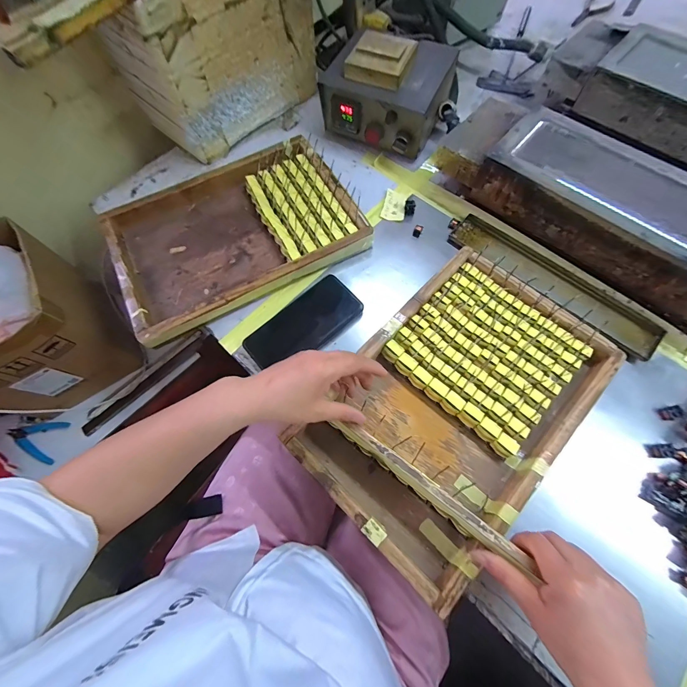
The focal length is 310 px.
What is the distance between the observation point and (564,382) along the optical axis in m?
0.374

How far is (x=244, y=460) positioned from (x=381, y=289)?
322 millimetres

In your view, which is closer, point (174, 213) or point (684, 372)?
point (684, 372)

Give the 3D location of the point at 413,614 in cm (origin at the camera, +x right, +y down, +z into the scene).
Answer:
(7.9, 30.6, 35.5)

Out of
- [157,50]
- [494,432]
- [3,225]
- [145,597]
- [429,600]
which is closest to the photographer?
[145,597]

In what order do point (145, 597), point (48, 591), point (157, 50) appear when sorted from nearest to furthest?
point (48, 591)
point (145, 597)
point (157, 50)

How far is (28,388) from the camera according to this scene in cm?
53.6

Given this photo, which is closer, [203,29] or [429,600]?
[429,600]

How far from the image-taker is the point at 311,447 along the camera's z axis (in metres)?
0.375

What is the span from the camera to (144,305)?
45.3 cm

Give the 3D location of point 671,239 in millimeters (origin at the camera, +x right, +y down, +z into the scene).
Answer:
(376, -119, 361)

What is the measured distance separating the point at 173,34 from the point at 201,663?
639 mm

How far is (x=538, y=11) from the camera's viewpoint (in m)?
0.663

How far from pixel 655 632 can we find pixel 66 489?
0.578 m

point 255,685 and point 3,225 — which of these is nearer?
point 255,685

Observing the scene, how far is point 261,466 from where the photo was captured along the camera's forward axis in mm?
445

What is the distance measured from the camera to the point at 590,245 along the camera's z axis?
0.408 metres

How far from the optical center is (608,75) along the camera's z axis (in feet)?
1.557

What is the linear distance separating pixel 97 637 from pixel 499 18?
1.056 meters

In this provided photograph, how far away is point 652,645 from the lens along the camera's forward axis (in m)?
0.318

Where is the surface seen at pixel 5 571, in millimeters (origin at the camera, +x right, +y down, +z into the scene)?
(-196, 132, 182)

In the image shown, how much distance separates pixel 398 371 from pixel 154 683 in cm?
32.2

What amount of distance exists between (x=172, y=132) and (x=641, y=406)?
2.603 feet
